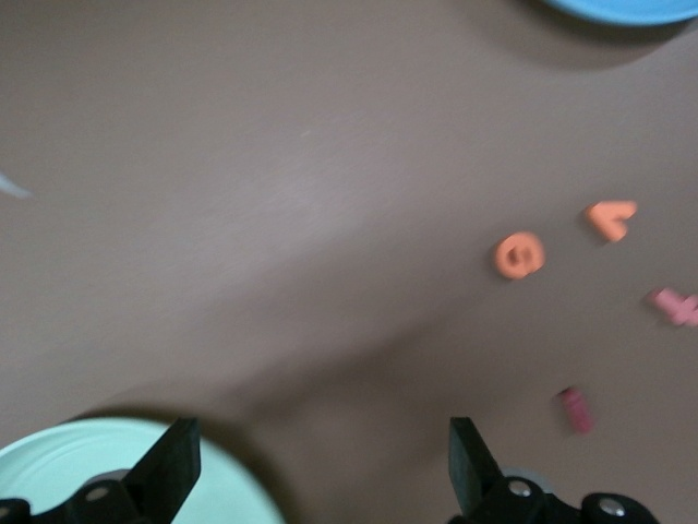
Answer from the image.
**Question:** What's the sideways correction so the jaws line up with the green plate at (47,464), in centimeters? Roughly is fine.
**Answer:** Left 16 centimeters

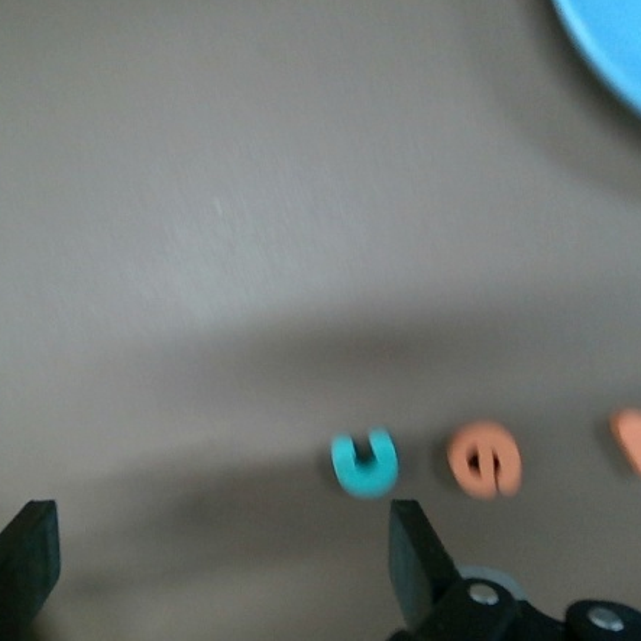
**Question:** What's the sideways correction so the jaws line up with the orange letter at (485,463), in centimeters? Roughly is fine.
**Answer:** Right 10 centimeters

